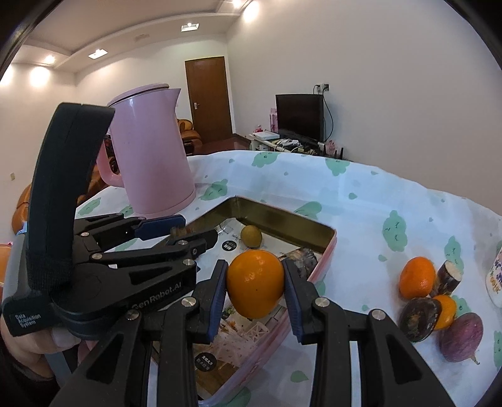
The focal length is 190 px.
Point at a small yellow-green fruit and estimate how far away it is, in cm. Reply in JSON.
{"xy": [251, 236], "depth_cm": 22.8}
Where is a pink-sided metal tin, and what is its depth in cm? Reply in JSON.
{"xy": [326, 250], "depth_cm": 16.3}
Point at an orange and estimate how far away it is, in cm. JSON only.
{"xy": [255, 288], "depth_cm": 9.7}
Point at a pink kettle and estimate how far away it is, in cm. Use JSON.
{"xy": [151, 150], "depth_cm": 26.2}
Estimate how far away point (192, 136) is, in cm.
308.3
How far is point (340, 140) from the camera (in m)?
1.460
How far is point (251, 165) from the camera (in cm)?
35.4
